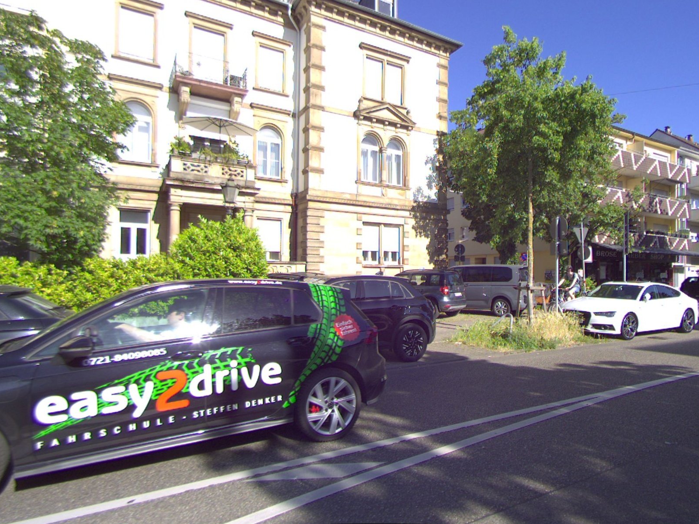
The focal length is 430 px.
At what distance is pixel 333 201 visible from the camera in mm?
19071

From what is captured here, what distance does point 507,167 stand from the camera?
11.8 meters

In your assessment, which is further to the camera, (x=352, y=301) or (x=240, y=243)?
(x=240, y=243)

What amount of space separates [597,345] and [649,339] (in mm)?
1850

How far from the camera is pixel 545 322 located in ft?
32.2

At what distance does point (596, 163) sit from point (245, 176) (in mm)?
12327

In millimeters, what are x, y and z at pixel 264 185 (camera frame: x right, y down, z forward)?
(-3717, -3225, 19227)

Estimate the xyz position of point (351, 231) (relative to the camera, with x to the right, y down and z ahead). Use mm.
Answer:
(117, -1338, 19486)

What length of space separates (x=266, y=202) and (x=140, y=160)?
5.01 m

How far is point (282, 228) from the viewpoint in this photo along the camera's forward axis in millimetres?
19625

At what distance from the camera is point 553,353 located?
8131 mm

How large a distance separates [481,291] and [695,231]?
109 feet

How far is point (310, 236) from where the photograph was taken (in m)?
18.6

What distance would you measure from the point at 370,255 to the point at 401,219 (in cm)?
227

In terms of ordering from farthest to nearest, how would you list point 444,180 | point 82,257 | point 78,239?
point 444,180 → point 82,257 → point 78,239

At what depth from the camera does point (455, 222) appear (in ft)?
126

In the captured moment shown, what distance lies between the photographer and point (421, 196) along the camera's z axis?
69.9ft

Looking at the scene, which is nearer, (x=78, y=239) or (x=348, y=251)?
(x=78, y=239)

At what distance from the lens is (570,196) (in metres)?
17.4

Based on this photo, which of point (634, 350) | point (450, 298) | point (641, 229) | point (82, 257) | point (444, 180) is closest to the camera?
point (634, 350)

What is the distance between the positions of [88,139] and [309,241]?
8.90 meters

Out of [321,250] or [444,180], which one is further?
[444,180]

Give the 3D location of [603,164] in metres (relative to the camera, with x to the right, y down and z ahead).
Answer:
(6.01, -2.22, 9.80)
